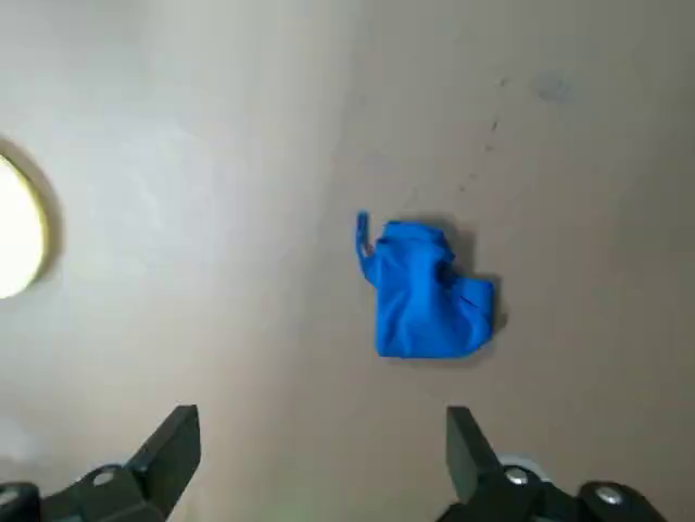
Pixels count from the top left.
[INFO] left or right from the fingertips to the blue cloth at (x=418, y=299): Right.
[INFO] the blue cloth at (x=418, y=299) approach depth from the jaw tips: 24.4 centimetres.
